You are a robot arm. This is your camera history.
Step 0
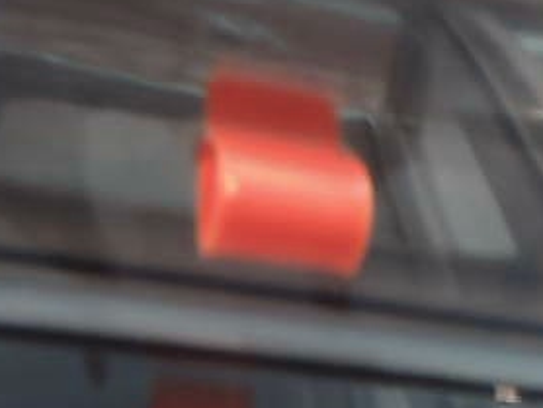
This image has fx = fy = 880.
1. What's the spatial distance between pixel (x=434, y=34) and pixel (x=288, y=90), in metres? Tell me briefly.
Estimated: 0.017 m.
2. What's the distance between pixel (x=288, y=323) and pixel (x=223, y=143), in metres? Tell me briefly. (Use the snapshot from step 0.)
Best guess: 0.031 m.
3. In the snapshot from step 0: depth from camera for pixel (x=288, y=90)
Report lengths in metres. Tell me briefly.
0.100 m, roughly.
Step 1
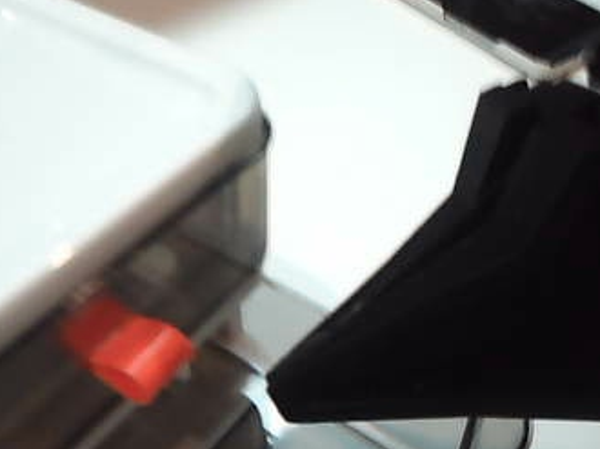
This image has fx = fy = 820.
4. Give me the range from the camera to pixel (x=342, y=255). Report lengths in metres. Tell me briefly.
Looks like 0.380 m.
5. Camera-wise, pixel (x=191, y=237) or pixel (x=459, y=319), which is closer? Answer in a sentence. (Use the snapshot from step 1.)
That's pixel (x=459, y=319).
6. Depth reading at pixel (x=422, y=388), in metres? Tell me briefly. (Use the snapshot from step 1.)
Estimated at 0.167 m.
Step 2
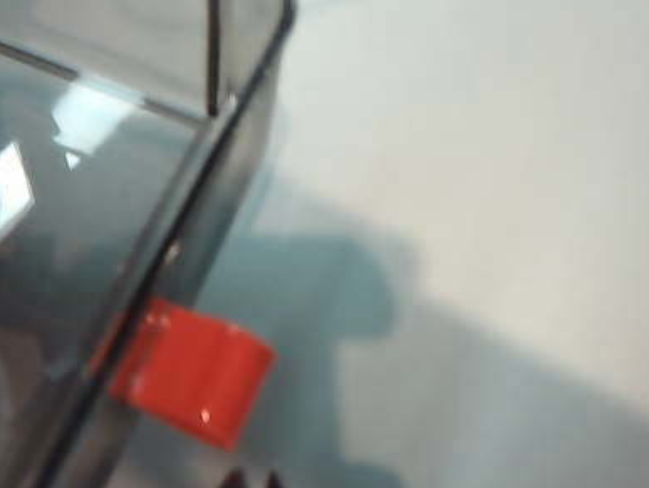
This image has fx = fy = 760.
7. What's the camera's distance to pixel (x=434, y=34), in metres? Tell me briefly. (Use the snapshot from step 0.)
0.097 m from the camera.
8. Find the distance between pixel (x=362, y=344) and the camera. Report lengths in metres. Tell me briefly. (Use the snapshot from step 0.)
Approximately 0.118 m.
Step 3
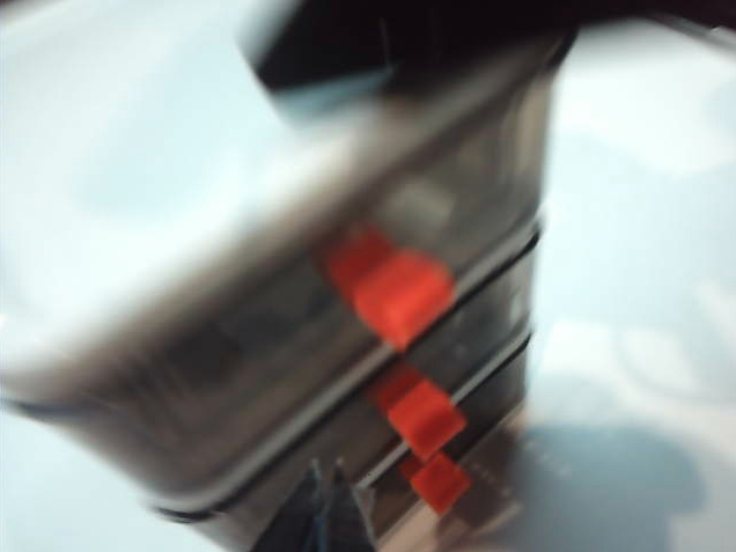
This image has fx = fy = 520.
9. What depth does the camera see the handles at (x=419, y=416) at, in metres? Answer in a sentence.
I'd say 0.154 m.
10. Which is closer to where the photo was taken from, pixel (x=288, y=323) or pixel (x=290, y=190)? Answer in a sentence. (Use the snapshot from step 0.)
Pixel (x=290, y=190) is nearer.
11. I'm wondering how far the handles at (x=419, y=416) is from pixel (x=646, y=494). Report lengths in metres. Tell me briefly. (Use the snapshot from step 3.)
Approximately 0.110 m.
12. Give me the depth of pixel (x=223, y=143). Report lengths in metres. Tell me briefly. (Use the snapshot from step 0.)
Around 0.094 m.
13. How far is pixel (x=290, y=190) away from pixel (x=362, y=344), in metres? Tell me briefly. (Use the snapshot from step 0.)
Roughly 0.035 m.
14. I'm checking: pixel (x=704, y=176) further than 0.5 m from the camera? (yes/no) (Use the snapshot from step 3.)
No
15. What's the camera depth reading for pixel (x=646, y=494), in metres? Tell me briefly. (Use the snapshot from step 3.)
Roughly 0.199 m from the viewpoint.
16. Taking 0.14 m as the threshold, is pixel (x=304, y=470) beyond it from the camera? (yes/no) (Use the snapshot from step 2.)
Yes
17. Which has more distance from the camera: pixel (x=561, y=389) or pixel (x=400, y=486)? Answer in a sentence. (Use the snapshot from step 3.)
I'd go with pixel (x=561, y=389).
